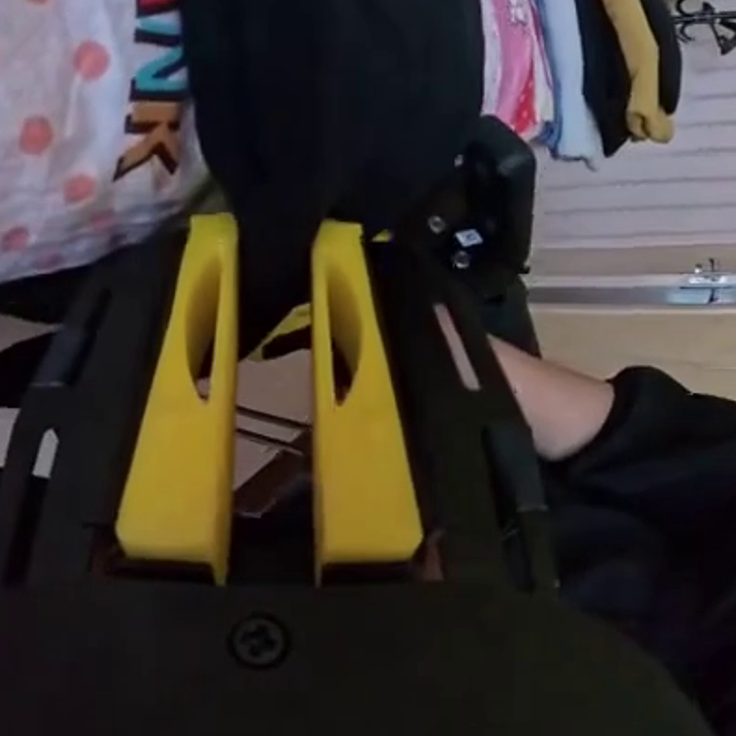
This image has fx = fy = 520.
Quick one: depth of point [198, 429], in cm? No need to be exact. 8 cm
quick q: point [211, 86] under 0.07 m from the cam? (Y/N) N
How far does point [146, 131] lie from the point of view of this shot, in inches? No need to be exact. 4 in
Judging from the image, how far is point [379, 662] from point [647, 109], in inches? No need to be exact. 30 in
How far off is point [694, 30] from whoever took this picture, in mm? 1576 mm
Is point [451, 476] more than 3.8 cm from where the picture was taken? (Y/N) Y
